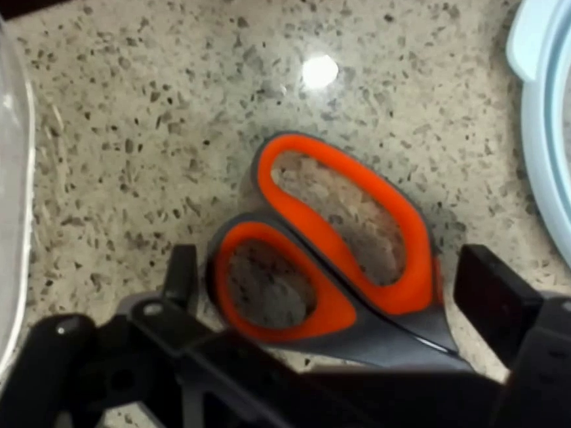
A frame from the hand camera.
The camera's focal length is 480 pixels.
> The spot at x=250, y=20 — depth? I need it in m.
Approximately 0.180 metres.
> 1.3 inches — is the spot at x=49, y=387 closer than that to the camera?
Nope.
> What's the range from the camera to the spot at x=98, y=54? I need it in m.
Roughly 0.168 metres from the viewpoint.
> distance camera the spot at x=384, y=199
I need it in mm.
Looks like 177 millimetres.
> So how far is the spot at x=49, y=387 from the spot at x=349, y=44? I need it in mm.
Roughly 154 millimetres in a straight line.
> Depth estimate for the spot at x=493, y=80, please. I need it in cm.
It's 19.3 centimetres away.
